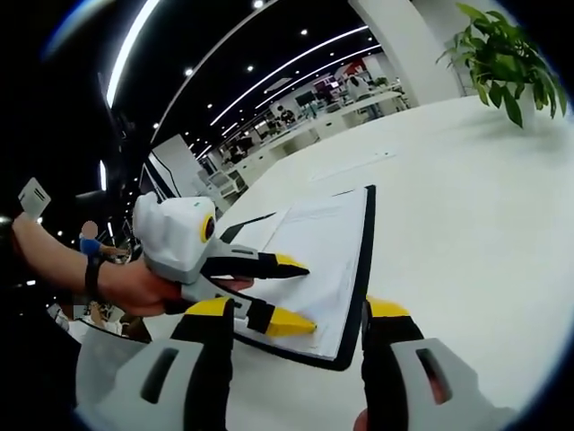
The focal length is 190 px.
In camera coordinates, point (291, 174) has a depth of 0.75 meters.
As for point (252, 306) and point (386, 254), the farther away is point (386, 254).
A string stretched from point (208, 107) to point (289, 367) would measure 5.48 meters.
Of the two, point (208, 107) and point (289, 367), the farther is point (208, 107).
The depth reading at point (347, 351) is 0.14 meters.
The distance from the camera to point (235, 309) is 0.15 meters.
